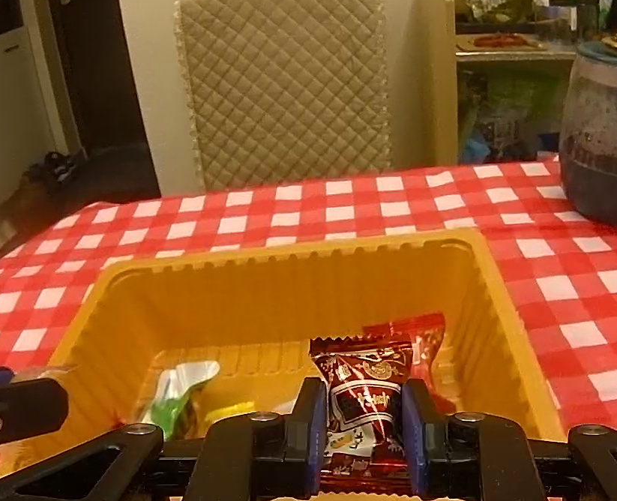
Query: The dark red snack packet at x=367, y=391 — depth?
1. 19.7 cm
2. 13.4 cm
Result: 2
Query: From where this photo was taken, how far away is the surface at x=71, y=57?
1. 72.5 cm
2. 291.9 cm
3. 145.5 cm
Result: 2
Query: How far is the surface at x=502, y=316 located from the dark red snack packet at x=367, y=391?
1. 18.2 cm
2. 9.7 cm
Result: 1
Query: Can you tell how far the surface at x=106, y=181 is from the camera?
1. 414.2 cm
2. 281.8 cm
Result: 2
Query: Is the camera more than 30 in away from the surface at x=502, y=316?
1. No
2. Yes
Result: 1
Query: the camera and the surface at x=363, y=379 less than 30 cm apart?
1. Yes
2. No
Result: 1
